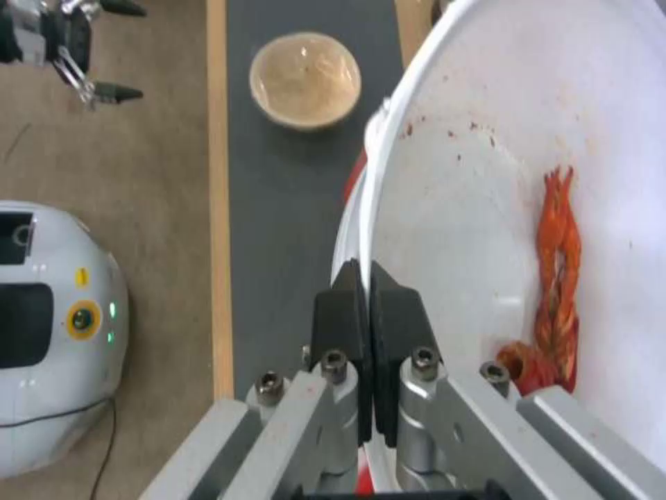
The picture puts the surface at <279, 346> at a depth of 585 mm.
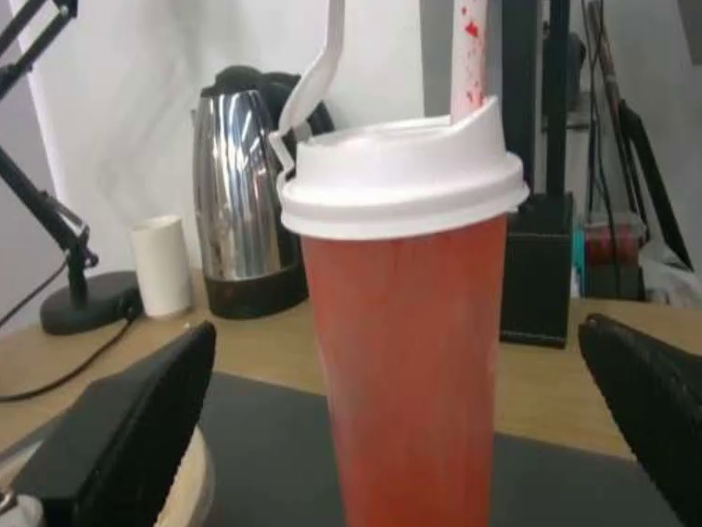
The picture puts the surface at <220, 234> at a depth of 579 mm.
